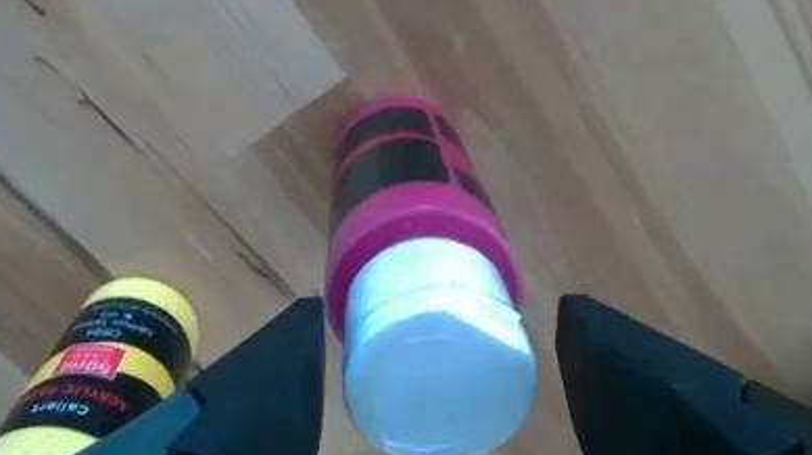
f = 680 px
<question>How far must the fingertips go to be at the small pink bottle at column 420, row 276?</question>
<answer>About 1.8 cm</answer>
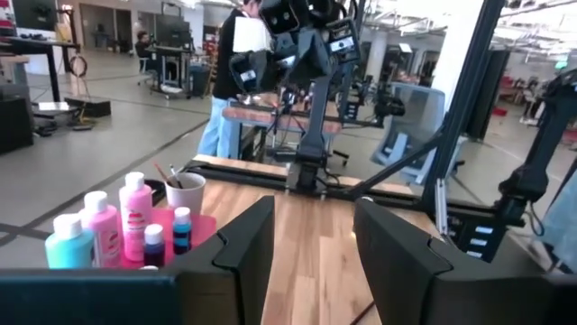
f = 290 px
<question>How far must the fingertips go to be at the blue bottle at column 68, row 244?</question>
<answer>About 38.2 cm</answer>
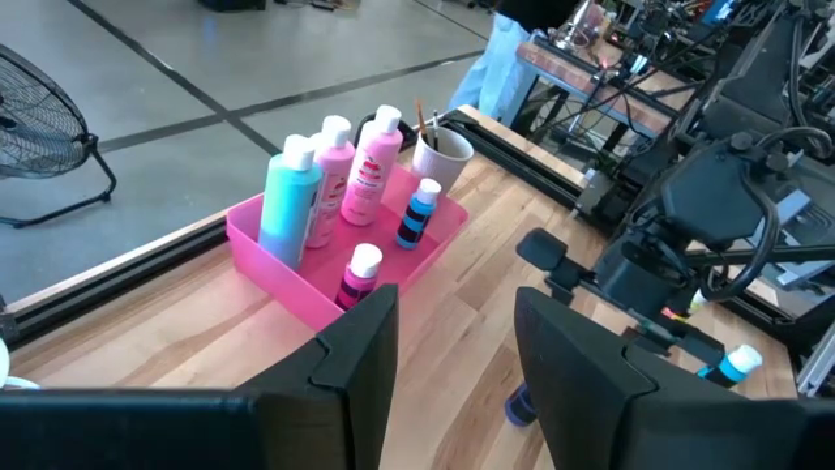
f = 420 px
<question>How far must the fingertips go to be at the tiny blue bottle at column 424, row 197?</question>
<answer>About 41.8 cm</answer>
